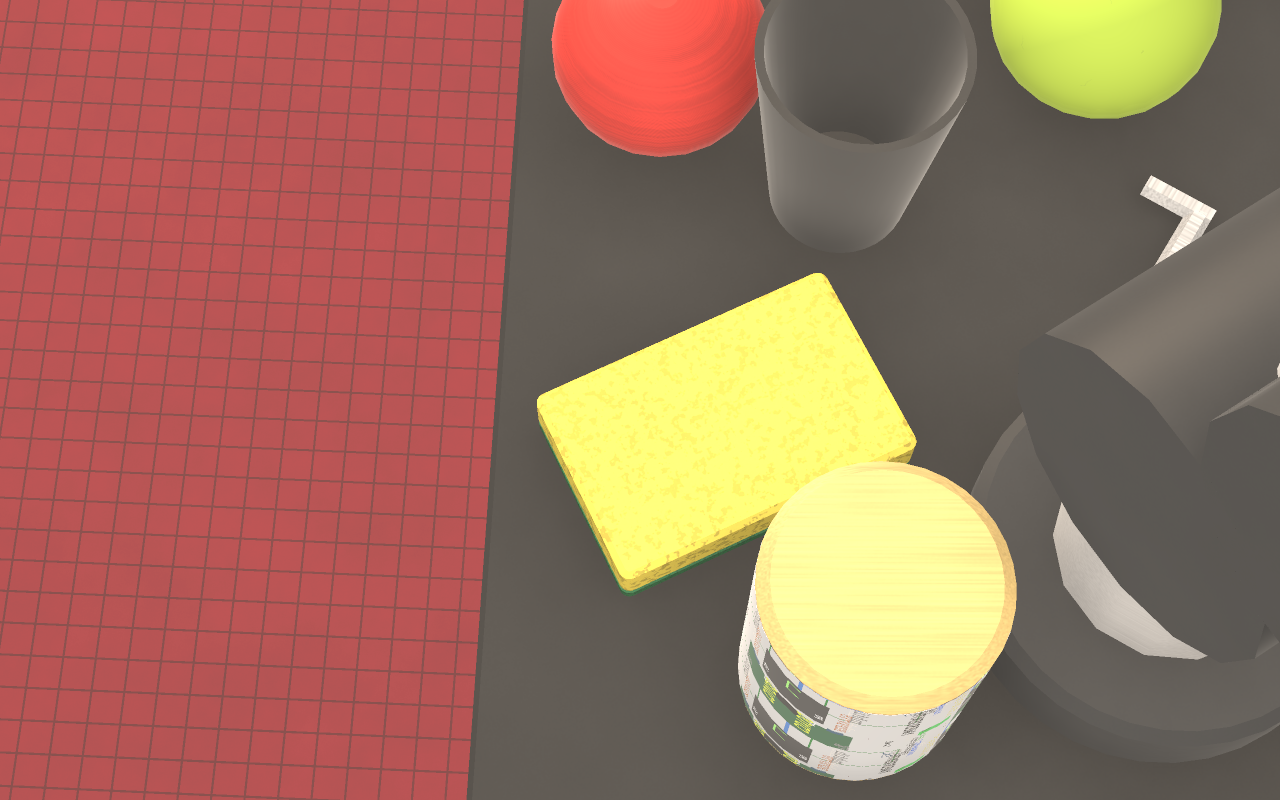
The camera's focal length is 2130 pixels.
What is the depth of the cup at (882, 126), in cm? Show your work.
Actual size: about 6.1 cm
Edges: (762, 126), (951, 126)
Size in pixels = 951 - 762 = 189 px
Depth = focal length * actual size / size in pixels = 2130 * 6.1 / 189 = 68.7 cm
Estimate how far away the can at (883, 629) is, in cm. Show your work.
Actual size: about 7.2 cm
Edges: (760, 547), (975, 690)
Size in pixels = sqrt((975 - 760)^2 + (690 - 547)^2) = 258 px
Depth = focal length * actual size / size in pixels = 2130 * 7.2 / 258 = 59.4 cm
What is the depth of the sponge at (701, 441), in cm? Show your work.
Actual size: about 11.0 cm
Edges: (576, 500), (873, 362)
Size in pixels = sqrt((873 - 576)^2 + (500 - 362)^2) = 327 px
Depth = focal length * actual size / size in pixels = 2130 * 11.0 / 327 = 71.7 cm
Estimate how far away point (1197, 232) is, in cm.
74.8
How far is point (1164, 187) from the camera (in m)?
0.753
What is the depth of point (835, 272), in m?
0.750
